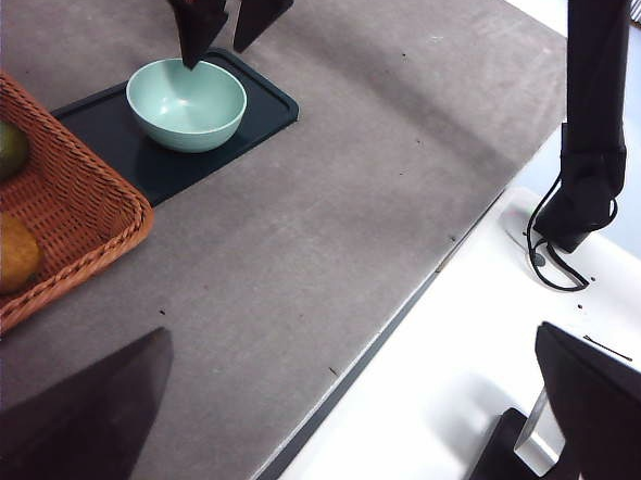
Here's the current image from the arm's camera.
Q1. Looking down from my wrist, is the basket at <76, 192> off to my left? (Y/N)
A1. Y

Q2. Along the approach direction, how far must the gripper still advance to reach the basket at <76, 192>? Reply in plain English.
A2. The basket at <76, 192> lies ahead of the gripper tips, along the gripper axis, by 33.1 centimetres.

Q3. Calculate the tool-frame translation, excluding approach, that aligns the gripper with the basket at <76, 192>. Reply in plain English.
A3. The sideways and vertical offset from the gripper's axis to the basket at <76, 192> is 25.8 centimetres left and 6.5 centimetres down.

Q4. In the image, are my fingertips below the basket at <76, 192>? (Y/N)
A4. Y.

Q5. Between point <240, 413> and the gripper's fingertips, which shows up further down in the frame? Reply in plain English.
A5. In the frame, point <240, 413> appears further down.

